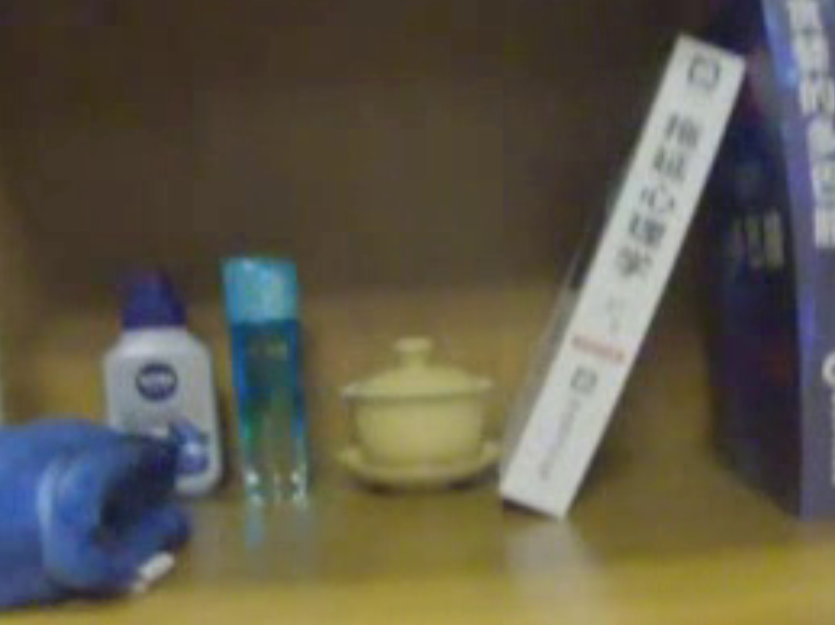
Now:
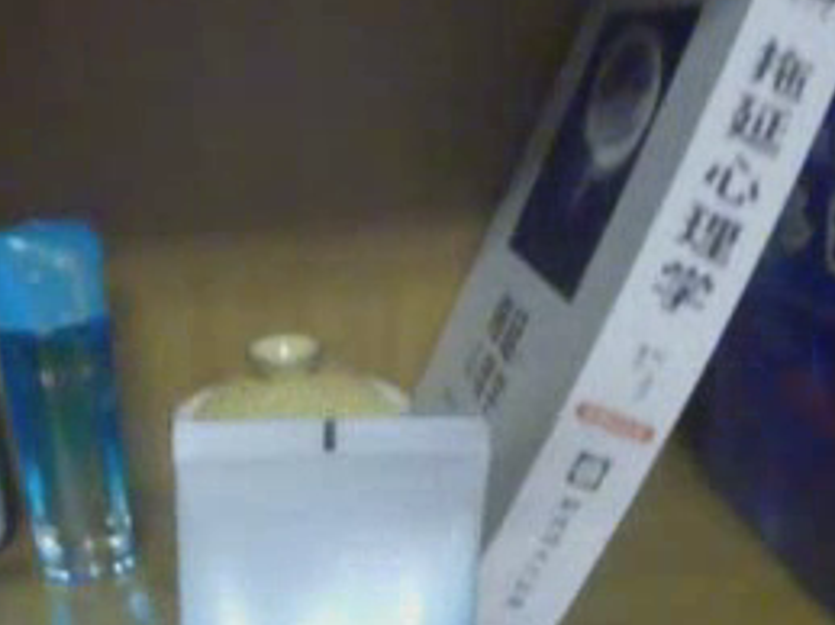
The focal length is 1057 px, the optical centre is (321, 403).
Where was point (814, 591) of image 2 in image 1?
[759, 485]
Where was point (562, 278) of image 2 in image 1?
[579, 282]
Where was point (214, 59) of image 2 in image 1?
[375, 171]
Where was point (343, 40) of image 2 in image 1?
[460, 158]
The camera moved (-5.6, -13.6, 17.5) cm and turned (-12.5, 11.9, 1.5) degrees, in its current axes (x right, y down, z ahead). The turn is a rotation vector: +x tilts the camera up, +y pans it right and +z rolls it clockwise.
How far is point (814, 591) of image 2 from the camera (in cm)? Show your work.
Same point in image 1: (759, 485)
Lens distortion: too large to triangulate
Estimated depth ≈ 32.4 cm
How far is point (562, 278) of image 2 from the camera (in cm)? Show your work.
Same point in image 1: (579, 282)
Lens distortion: too large to triangulate
Estimated depth ≈ 32.2 cm
